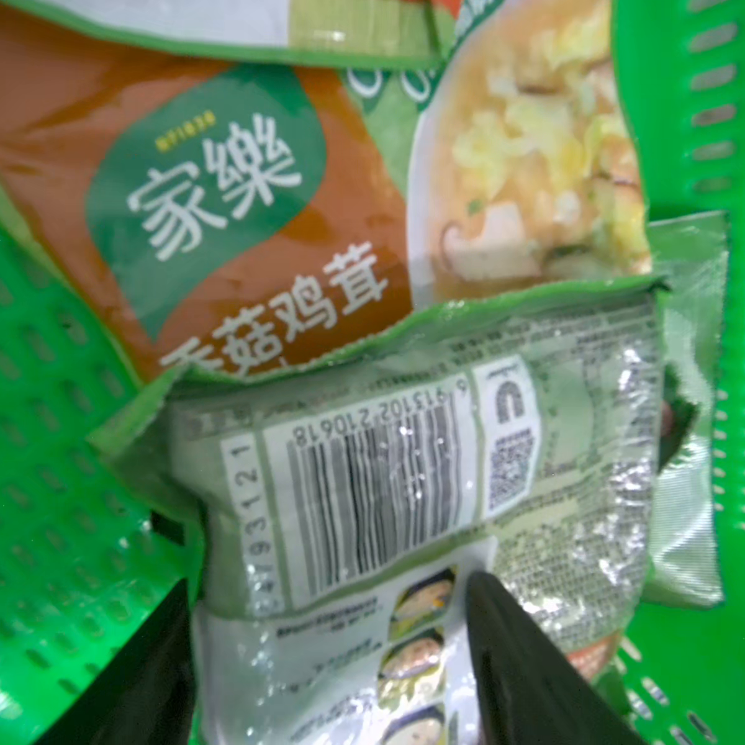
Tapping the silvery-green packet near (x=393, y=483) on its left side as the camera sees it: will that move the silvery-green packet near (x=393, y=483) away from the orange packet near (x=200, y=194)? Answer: yes
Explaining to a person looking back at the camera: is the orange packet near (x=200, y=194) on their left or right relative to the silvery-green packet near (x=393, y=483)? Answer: right
